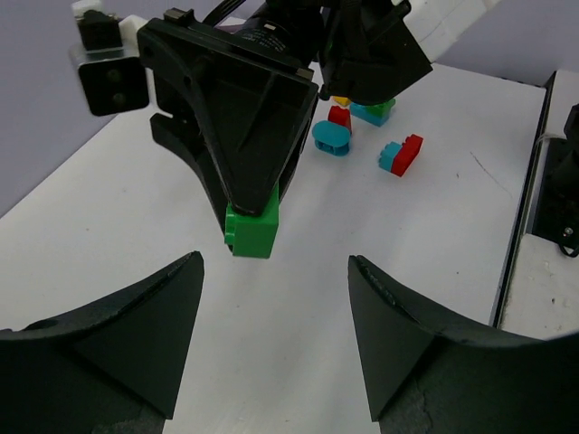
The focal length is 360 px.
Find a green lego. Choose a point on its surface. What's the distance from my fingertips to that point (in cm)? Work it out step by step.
Where the fingertips would meet: at (274, 261), depth ≈ 14.9 cm
Green lego: at (250, 235), depth ≈ 16.6 cm
Ahead = object depth − fingertip depth = 16.6 − 14.9 = 1.7 cm
Right of the fingertips ≈ -1.2 cm
Down from the fingertips ≈ -1.0 cm
Total distance = √(ahead² + right² + down²) = √(1.7² + (-1.2)² + (-1.0)²) = 2.3 cm
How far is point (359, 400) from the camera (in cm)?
38.1
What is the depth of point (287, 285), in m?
0.461
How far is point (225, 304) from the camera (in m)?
0.451
